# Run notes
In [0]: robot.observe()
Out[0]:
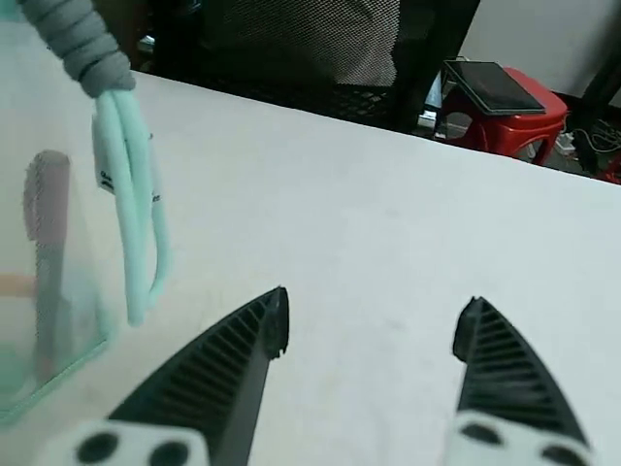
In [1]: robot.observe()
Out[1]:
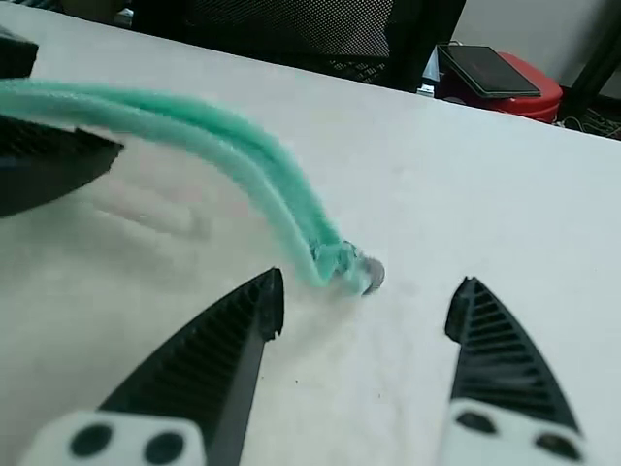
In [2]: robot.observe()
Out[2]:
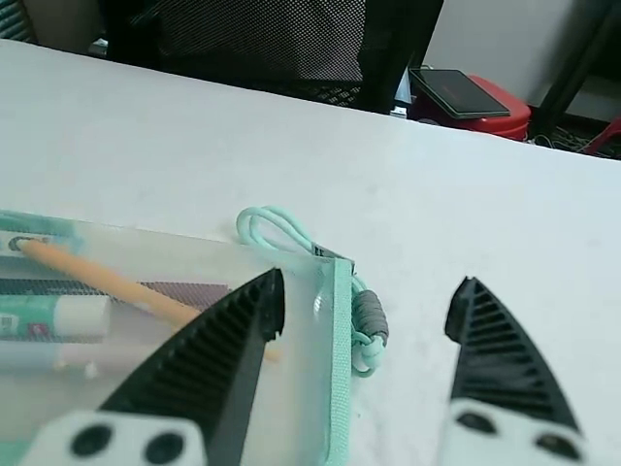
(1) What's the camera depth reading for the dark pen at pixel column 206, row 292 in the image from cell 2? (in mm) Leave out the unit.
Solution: 259
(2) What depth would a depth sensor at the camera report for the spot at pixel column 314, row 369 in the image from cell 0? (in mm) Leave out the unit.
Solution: 290
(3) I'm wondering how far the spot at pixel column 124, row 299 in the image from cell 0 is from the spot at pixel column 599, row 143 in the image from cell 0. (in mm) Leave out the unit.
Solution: 2227
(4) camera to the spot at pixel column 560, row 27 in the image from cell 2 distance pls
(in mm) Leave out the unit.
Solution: 1822
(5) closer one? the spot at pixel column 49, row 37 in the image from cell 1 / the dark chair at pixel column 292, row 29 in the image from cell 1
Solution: spot at pixel column 49, row 37 in the image from cell 1
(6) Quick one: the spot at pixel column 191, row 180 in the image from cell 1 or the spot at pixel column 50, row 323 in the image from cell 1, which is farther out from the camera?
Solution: spot at pixel column 191, row 180 in the image from cell 1
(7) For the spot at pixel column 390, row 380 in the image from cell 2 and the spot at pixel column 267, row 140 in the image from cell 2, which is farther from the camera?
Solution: spot at pixel column 267, row 140 in the image from cell 2
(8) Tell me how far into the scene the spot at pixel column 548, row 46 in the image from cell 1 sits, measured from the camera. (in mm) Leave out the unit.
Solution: 1906
